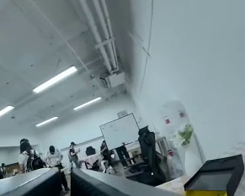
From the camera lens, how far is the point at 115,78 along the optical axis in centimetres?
415.0

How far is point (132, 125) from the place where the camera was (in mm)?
4358

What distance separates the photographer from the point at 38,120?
5.296 m

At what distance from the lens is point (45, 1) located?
5.969 ft

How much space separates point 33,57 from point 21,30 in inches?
33.74

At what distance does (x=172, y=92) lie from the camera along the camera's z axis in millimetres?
1968

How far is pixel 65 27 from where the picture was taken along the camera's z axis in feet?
8.306

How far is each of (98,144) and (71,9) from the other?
17.171 feet

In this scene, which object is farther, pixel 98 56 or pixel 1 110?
pixel 98 56

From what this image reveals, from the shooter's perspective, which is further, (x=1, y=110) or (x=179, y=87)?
(x=1, y=110)

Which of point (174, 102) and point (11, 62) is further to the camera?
point (11, 62)

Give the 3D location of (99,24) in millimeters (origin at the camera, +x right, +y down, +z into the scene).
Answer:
(-301, -1249, 2044)

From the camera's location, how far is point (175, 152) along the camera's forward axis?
70.59 inches

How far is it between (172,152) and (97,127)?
13.657 feet

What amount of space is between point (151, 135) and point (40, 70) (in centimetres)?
330.0

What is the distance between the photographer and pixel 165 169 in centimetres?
305.3

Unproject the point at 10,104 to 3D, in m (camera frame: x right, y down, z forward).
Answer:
(-4.089, 0.210, 3.483)
